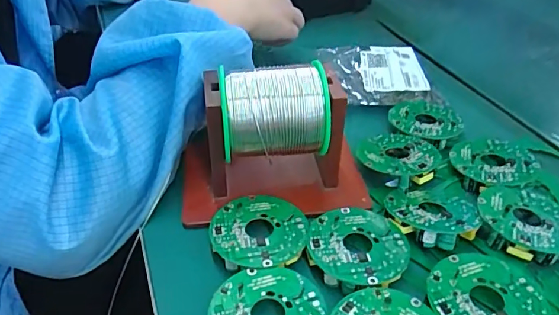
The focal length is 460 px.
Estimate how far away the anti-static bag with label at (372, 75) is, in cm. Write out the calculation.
Edge pixels: (316, 50), (444, 104)
Real size ≈ 14.2 cm
Size in pixels = √((444 − 316)² + (104 − 50)²) = 139 px
Depth = focal length × real size / size in pixels = 460 × 14.2 / 139 = 47.0 cm
